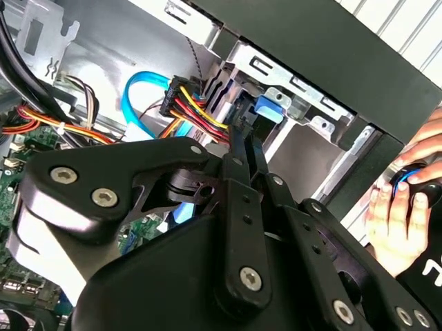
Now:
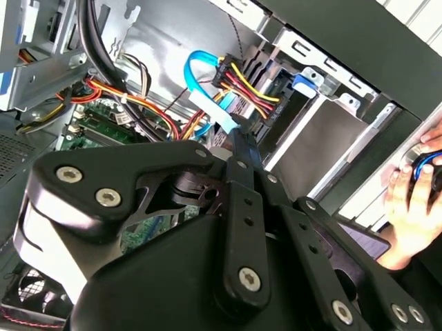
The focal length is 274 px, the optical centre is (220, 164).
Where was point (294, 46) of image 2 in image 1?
[253, 63]
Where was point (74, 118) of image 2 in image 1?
[12, 151]
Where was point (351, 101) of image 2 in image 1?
[324, 125]
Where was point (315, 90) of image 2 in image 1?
[282, 114]
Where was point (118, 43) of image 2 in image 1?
[55, 63]
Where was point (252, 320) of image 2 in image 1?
on the gripper
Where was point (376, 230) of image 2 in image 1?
hidden
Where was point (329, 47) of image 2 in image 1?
[295, 63]
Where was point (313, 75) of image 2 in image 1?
[279, 96]
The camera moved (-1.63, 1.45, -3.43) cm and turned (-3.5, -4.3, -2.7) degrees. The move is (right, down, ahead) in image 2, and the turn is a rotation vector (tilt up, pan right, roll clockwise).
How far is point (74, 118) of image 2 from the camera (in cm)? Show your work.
In image 1: (12, 151)
Lens distortion: small
Without the rotation = (12, 151) rotated by (3.5, 4.3, 2.7) degrees = (43, 126)
Disparity in x = 43 - 74 = -31 px
Pixels from centre = 43 - 220 = -177 px
Depth = (focal length * move right - pixels from centre * move ahead) / disparity = (274 * (-1.63) - (-177) * (-3.43)) / (-31) = (-446.62 - 607.11) / (-31) = -1053.73 / (-31) = 34.0 cm
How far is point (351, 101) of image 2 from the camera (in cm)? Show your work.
In image 1: (324, 125)
Lens distortion: small
Without the rotation = (324, 125) rotated by (3.5, 4.3, 2.7) degrees = (352, 112)
Disparity in y = 112 - 101 = 11 px
Pixels from centre = 112 - 164 = -52 px
Depth = (focal length * move down - pixels from centre * move ahead) / disparity = (274 * 1.45 - (-52) * (-3.43)) / 11 = (397.3 - 178.36) / 11 = 218.94 / 11 = 19.9 cm
